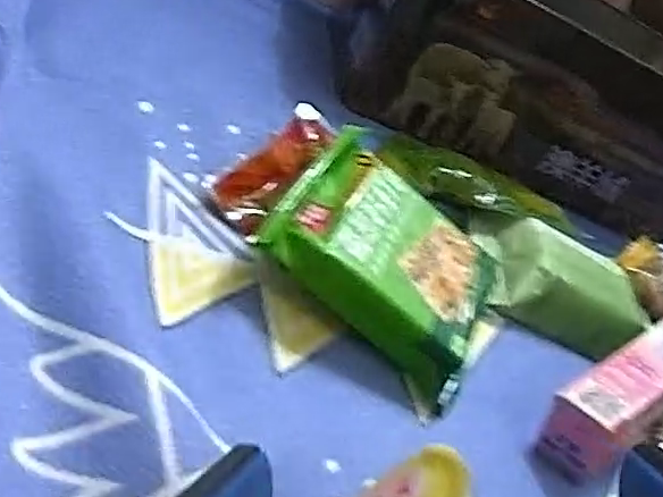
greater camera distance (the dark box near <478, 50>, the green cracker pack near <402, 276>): The dark box.
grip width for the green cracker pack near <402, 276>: 0.070 metres.
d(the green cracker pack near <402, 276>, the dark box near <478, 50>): 0.160 metres.
